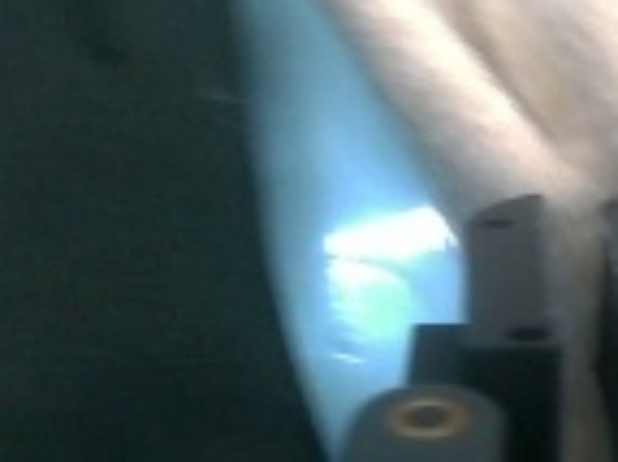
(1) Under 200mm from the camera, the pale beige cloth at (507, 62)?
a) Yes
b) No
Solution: a
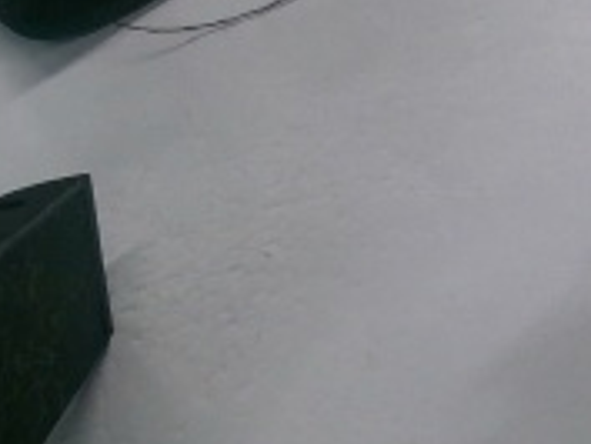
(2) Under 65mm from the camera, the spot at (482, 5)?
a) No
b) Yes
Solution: a
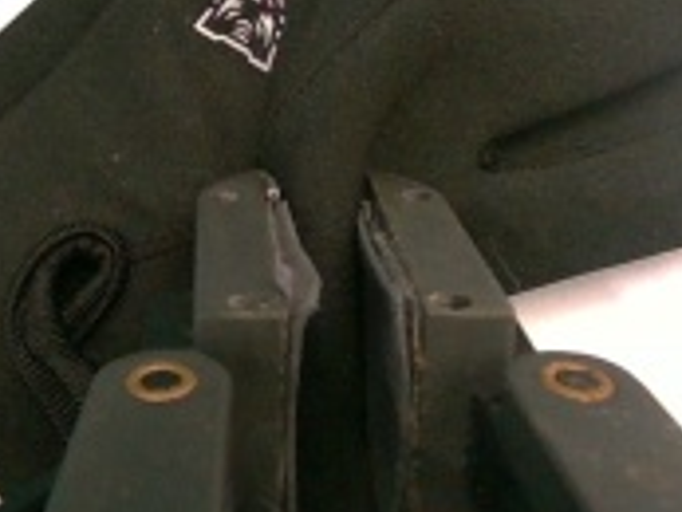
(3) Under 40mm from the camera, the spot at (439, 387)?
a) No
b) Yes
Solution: a
